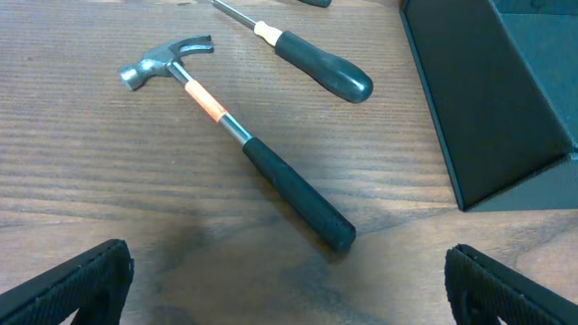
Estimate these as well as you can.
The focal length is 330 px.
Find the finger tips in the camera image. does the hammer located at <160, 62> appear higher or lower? higher
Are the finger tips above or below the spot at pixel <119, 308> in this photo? above
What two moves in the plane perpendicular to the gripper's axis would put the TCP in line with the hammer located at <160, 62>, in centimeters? left 9 cm, up 3 cm
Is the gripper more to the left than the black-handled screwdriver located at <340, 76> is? yes
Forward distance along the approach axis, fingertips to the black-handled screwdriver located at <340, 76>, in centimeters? 14 cm
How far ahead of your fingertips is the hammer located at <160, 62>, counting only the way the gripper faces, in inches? 6 in
